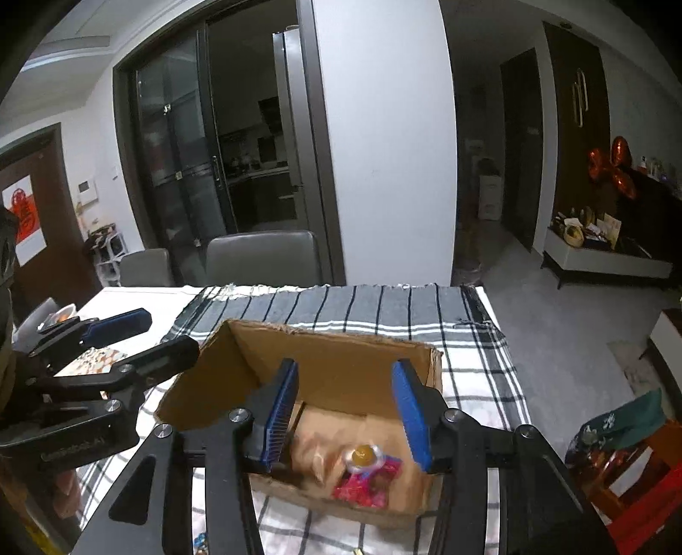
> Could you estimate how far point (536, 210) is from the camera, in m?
Depth: 1.969 m.
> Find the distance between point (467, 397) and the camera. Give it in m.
The depth is 0.311 m.
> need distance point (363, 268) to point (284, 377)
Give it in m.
Straight line: 1.360 m.
